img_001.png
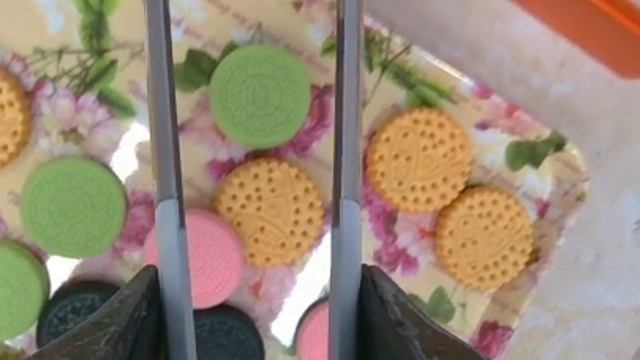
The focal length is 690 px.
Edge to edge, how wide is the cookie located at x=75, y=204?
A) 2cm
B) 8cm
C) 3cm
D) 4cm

D

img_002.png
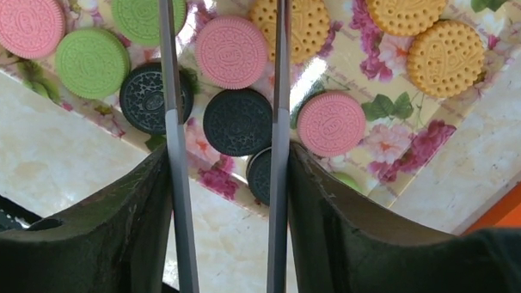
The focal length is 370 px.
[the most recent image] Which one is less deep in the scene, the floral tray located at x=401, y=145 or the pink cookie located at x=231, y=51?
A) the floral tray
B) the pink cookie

B

